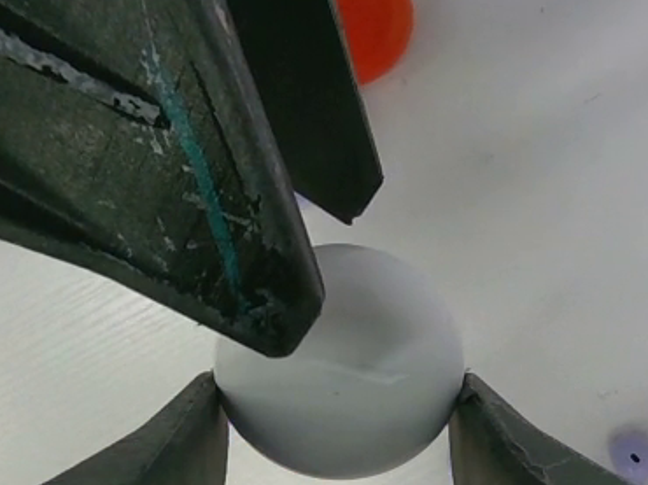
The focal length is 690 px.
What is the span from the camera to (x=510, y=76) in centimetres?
26.2

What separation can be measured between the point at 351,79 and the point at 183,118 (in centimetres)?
6.5

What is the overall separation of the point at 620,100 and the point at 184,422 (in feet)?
0.697

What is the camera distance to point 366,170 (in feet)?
0.493

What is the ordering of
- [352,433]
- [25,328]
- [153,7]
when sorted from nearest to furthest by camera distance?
[153,7]
[352,433]
[25,328]

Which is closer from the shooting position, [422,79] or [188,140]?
[188,140]

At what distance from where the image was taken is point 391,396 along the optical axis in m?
0.124

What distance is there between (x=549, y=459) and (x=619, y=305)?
17.4 cm

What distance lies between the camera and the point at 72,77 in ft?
0.279

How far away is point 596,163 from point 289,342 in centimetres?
19.3

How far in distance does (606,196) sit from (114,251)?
0.207 meters

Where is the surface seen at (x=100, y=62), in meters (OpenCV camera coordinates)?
(-0.026, -0.021, 0.084)

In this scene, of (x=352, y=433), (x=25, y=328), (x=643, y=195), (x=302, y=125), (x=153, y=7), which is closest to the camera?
(x=153, y=7)

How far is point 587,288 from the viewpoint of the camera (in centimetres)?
25.0

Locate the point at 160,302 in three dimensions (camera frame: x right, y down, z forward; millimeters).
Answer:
(-23, 8, 97)

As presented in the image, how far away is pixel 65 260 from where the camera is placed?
0.309ft

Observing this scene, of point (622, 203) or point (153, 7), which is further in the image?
point (622, 203)

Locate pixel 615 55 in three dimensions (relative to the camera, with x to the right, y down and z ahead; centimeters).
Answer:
(10.8, -6.9, 25.6)

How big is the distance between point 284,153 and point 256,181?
0.065 meters

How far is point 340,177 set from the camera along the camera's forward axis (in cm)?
15.2

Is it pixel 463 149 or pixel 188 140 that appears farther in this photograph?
pixel 463 149

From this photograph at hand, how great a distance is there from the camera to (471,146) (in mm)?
262

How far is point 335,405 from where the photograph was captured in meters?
0.125
